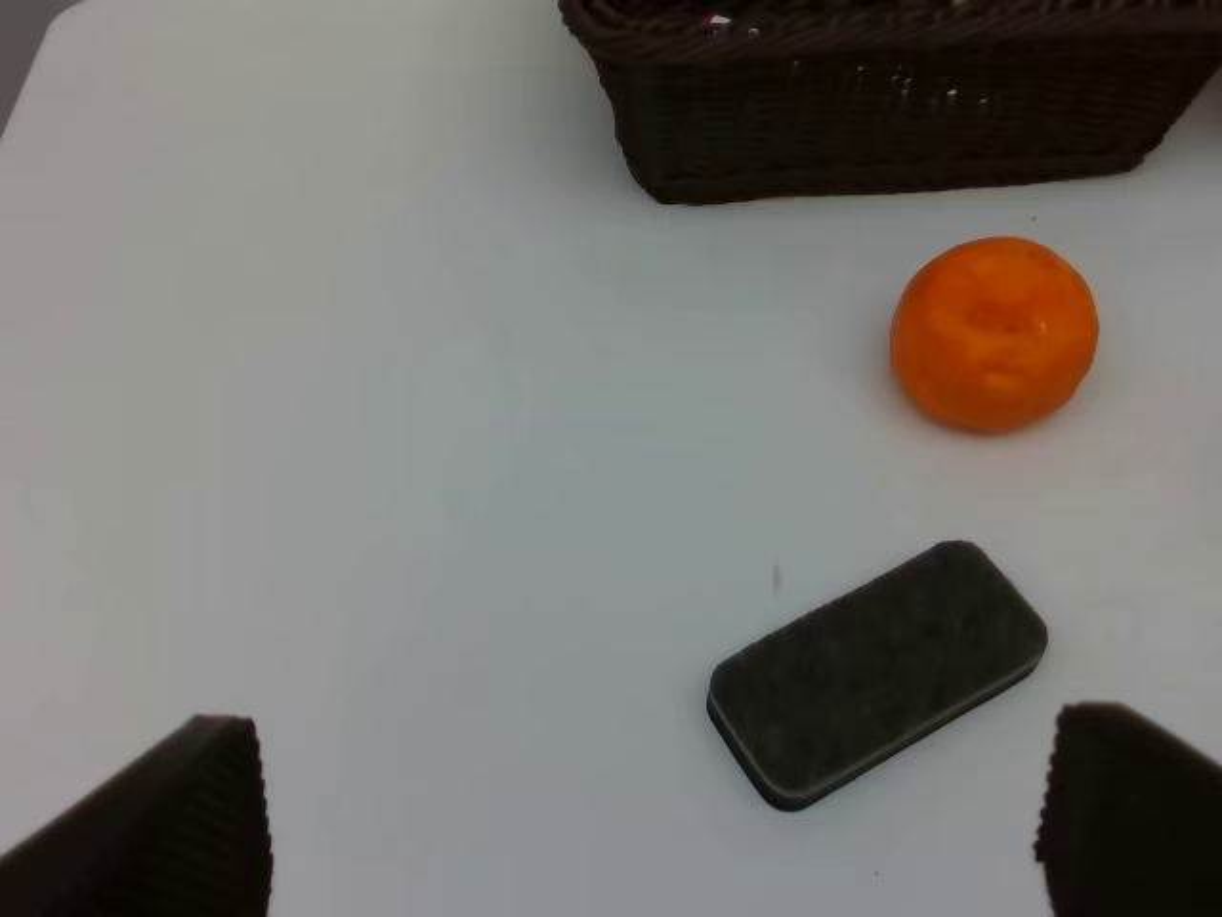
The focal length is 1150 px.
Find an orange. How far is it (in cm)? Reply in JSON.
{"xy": [995, 333], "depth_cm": 42.1}
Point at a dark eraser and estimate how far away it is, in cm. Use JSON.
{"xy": [881, 669], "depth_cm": 37.9}
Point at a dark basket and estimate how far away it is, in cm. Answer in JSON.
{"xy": [896, 117], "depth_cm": 48.1}
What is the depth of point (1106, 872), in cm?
10.2
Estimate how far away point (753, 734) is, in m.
0.367
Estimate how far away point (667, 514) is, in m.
0.432
